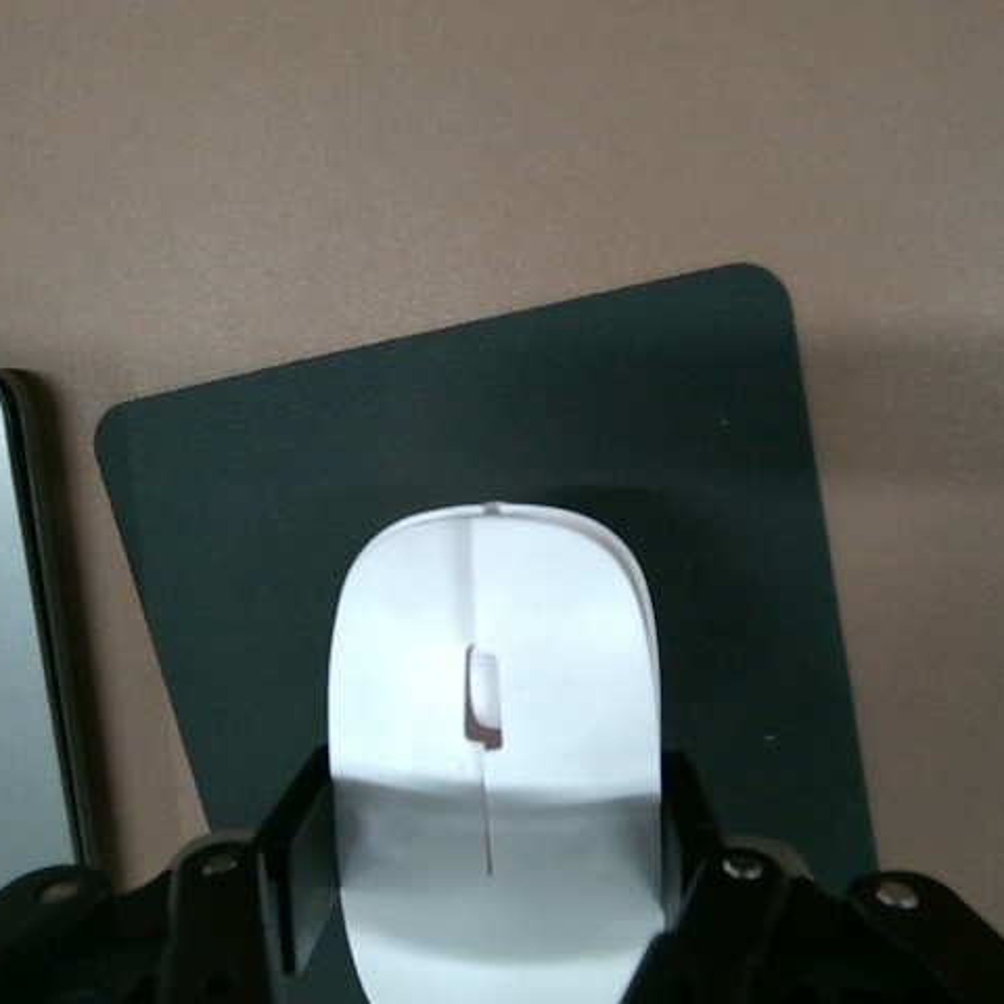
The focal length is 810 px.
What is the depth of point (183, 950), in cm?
8.9
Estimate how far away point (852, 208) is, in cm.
16.8
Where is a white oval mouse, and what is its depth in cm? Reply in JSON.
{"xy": [496, 741], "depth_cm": 14.0}
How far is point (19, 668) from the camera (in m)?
0.188
